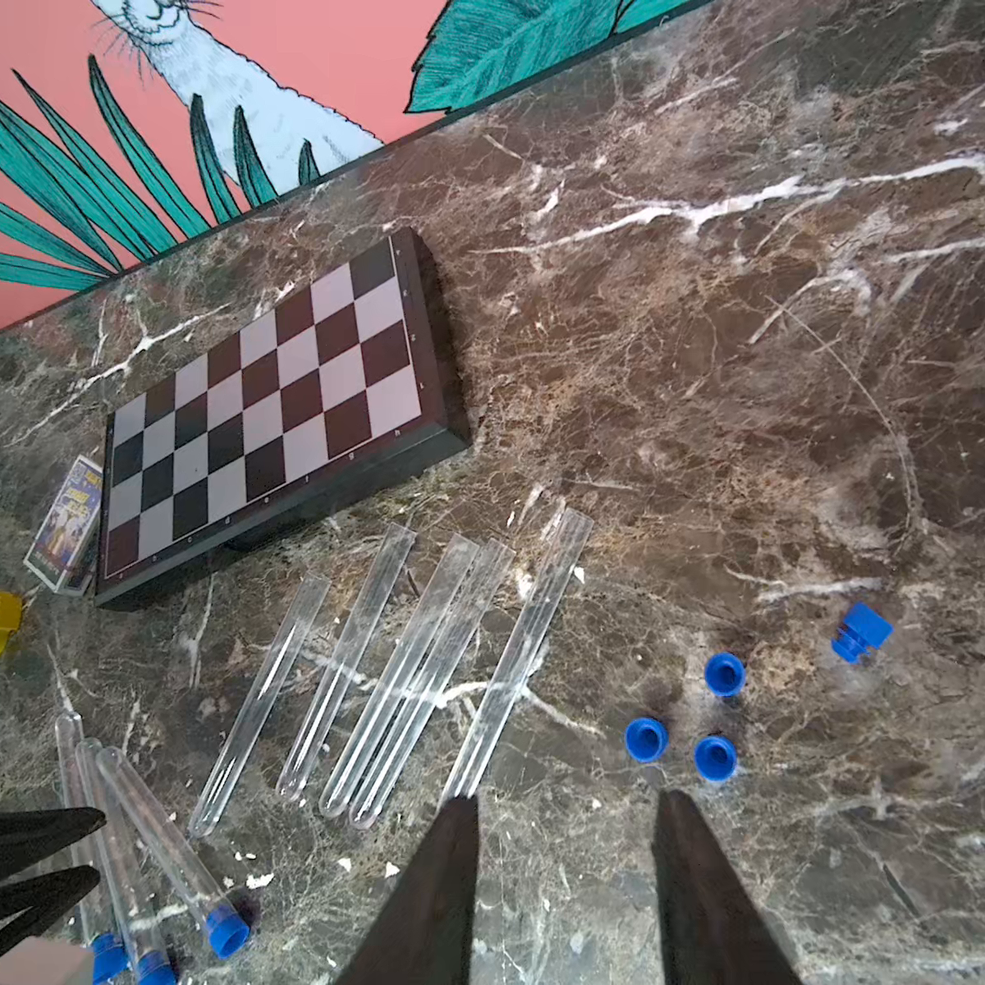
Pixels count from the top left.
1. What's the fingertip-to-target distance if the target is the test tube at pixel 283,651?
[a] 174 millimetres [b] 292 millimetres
b
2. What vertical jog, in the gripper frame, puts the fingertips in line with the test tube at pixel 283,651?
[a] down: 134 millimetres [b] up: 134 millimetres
a
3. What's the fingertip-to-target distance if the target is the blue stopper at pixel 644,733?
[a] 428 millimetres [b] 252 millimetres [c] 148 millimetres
c
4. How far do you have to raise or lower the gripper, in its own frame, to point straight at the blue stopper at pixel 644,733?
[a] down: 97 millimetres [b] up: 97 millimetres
a
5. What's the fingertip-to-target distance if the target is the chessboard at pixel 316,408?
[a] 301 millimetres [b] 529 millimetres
a
